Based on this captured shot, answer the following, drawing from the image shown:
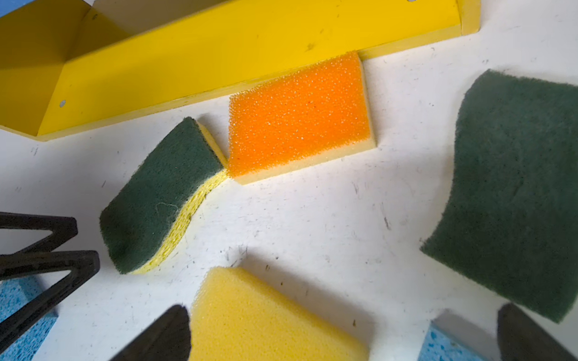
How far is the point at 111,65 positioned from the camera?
1.315 feet

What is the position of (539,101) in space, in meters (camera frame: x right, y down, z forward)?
(0.137, -0.040, 0.145)

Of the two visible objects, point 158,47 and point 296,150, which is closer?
point 296,150

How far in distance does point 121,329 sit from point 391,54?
29.6 centimetres

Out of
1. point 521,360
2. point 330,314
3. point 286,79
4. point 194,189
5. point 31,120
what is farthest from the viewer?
point 31,120

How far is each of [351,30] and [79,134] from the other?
1.131 feet

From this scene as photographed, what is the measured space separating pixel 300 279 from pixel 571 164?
0.17 metres

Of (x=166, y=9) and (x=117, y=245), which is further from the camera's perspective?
(x=166, y=9)

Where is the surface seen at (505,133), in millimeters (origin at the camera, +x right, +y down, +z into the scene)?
(119, -24, 151)

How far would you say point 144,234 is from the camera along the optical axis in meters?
0.28

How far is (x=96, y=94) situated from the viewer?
39.7 cm

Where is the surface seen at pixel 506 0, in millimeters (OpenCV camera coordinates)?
(156, -120, 187)

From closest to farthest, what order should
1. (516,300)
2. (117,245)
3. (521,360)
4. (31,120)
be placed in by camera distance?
(521,360), (516,300), (117,245), (31,120)

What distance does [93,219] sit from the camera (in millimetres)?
350

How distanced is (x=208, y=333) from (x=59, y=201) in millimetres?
270

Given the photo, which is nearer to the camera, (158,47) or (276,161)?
(276,161)

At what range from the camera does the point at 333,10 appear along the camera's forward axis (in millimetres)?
250

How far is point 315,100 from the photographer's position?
0.742 feet

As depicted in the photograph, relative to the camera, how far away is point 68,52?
464 millimetres

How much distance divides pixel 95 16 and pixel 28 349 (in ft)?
1.24

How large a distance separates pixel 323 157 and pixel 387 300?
0.314 feet

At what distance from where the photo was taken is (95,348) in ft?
0.98

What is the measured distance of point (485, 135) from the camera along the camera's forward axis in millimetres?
156
